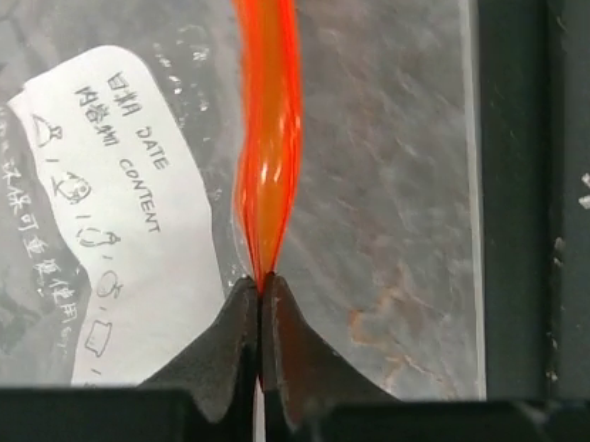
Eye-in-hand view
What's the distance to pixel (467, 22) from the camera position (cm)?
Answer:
about 14.4 centimeters
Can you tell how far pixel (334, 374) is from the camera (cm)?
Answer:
about 8.9 centimeters
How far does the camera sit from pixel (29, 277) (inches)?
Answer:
about 9.5 inches
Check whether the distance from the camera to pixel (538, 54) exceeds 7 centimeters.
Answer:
yes
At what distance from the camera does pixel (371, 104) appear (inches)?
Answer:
about 6.3 inches
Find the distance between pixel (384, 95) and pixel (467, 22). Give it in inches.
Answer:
about 1.1 inches
